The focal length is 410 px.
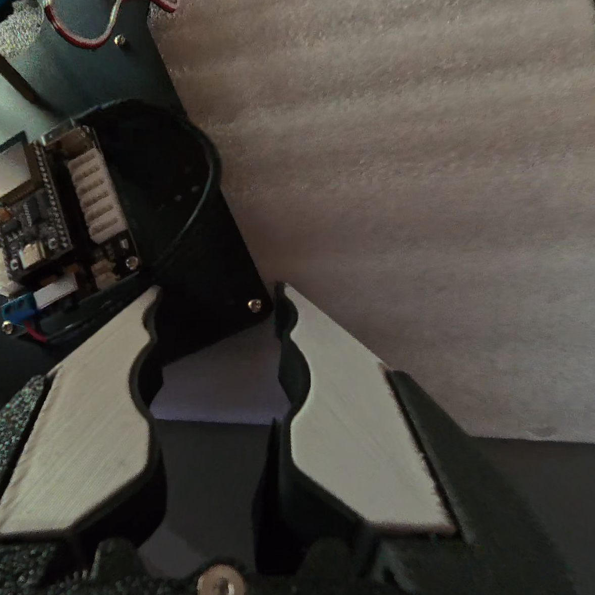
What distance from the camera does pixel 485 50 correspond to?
18.0cm

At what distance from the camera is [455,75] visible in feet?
0.584

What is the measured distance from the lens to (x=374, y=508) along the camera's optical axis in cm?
6.5

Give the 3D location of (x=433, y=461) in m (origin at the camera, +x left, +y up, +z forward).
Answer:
(-0.024, -0.030, 0.076)

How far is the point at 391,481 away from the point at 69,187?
14.4 centimetres

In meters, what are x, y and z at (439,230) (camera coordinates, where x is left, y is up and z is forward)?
(-0.048, 0.022, 0.158)

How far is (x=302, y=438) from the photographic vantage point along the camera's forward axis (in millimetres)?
76

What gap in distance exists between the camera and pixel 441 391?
14.1 centimetres

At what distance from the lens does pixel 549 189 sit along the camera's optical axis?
0.159 meters

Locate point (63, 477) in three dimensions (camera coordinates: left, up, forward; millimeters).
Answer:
(40, -31, 61)

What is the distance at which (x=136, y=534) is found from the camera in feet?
0.213

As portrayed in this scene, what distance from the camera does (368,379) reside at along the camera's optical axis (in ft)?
0.308

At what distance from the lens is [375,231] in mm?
161
